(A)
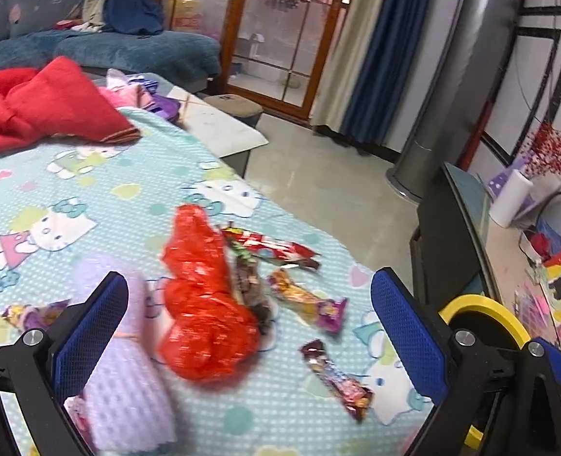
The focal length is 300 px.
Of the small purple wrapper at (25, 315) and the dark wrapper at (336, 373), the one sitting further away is the dark wrapper.
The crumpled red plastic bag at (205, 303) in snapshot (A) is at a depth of 195 mm.
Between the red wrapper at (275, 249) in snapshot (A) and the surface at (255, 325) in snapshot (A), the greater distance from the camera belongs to the red wrapper at (275, 249) in snapshot (A).
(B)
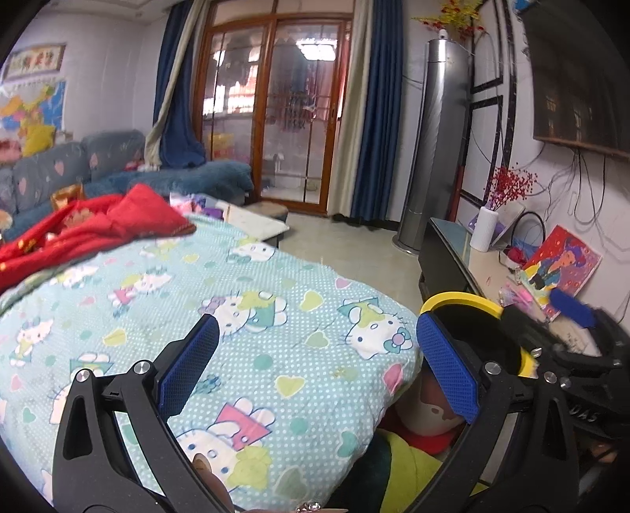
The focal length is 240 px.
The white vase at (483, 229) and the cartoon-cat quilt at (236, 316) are 1064 mm apart.
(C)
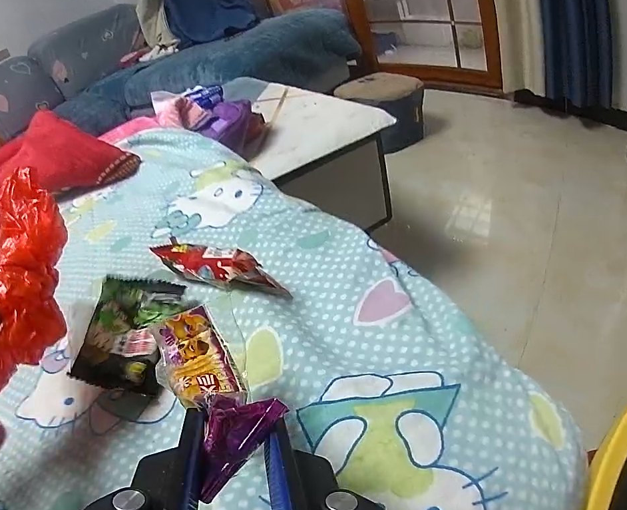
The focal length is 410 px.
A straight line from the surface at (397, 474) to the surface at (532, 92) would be 1952 mm long.
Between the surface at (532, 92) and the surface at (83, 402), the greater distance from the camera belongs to the surface at (532, 92).
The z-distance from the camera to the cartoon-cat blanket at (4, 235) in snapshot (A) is 204 mm.
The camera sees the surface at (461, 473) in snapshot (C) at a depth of 131 mm.
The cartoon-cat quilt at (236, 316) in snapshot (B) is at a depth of 298 mm.
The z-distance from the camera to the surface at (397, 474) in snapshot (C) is 134 mm.
